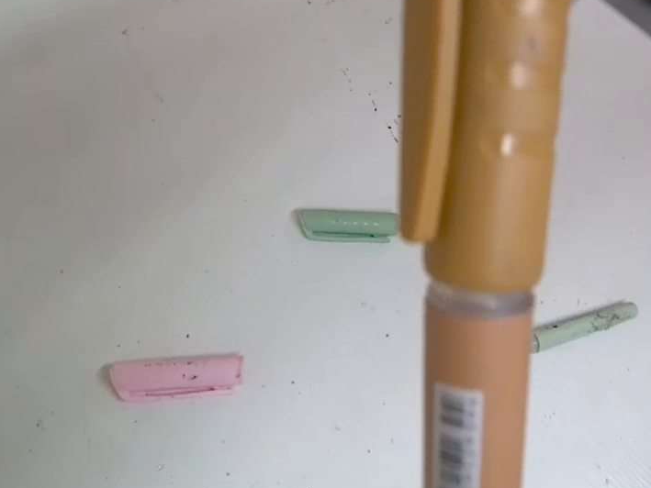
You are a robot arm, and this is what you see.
From this vantage point, how far off is the brown-orange pen at [477, 412]? 6.2 centimeters.
Depth reading at the green cap at [349, 223]? 36.6 centimeters.
between the spot at [268, 185] and the brown cap at [507, 79] which is further from camera The spot at [268, 185].
Where along the depth axis is the pink cap at [176, 380], counting from the camera? 31.9 centimeters.
Estimate, in the real 3D scene, the distance from the brown-orange pen at [477, 412] to the pink cap at [176, 380]. 27.3 centimeters.
